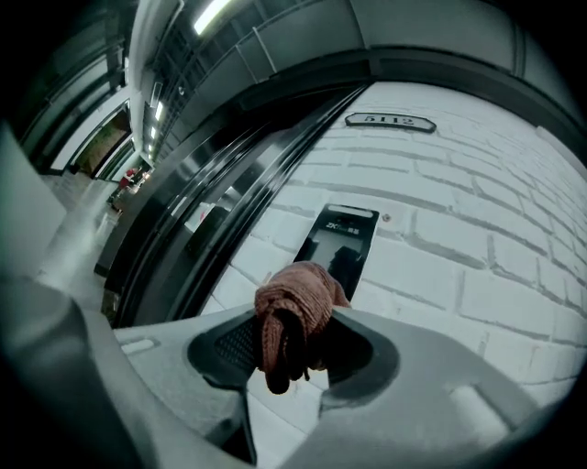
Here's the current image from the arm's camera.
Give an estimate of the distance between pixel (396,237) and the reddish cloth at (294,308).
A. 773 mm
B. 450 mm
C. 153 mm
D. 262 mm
C
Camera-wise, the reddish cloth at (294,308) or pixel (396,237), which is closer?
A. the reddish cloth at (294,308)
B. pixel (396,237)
A
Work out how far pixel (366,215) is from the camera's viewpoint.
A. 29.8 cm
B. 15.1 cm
B
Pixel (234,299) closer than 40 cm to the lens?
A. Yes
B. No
A
